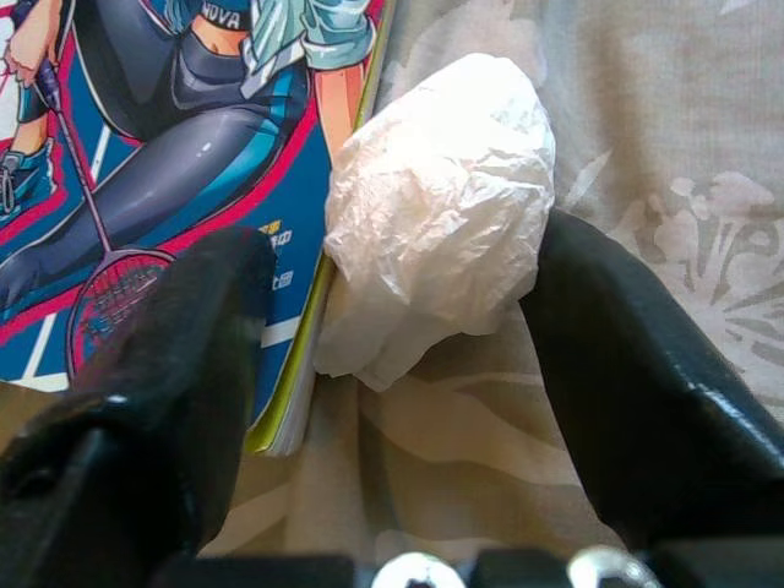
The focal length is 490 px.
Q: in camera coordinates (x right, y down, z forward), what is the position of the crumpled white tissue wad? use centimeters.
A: [0.8, -1.3, 7.7]
